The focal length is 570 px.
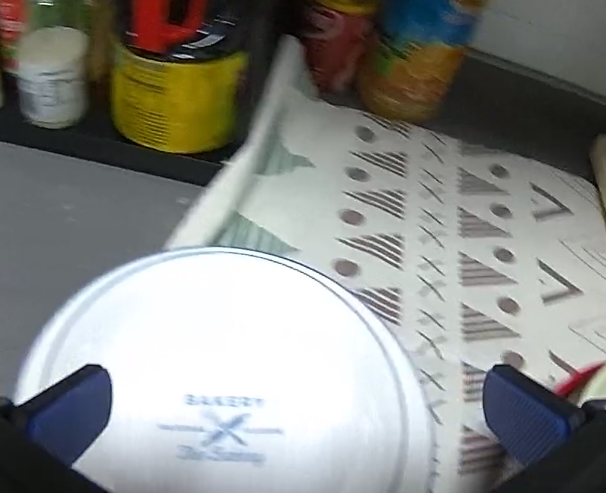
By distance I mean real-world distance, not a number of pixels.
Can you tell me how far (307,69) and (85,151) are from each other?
0.191 m

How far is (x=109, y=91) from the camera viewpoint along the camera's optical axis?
0.412 m

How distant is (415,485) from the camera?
25.9 centimetres

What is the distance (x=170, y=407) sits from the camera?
0.940 ft

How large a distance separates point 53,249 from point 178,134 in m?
0.116

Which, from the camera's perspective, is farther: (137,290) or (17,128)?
(17,128)

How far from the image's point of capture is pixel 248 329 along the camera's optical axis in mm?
316

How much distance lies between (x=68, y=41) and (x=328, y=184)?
0.748 ft

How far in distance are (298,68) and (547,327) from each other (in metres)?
0.277

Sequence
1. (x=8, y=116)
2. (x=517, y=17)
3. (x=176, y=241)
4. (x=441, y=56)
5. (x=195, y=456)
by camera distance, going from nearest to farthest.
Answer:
(x=195, y=456)
(x=176, y=241)
(x=8, y=116)
(x=441, y=56)
(x=517, y=17)

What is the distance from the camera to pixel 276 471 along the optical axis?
274mm

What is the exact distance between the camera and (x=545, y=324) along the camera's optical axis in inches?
15.35

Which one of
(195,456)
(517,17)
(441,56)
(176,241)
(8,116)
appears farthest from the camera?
(517,17)

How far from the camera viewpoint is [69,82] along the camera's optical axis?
14.94 inches

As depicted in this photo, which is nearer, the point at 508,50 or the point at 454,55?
the point at 454,55

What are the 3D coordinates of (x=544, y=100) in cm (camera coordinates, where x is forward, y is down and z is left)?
(53.3, -15.0, -25.2)

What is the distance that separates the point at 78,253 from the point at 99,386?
0.252m

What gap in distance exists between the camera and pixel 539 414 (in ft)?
0.356

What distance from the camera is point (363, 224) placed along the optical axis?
1.356ft

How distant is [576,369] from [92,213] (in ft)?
1.200

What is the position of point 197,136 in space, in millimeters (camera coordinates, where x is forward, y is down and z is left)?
(380, -76, 73)

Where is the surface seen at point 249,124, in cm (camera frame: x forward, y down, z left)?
(36.2, -8.0, 3.5)

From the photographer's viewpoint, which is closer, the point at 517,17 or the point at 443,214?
the point at 443,214
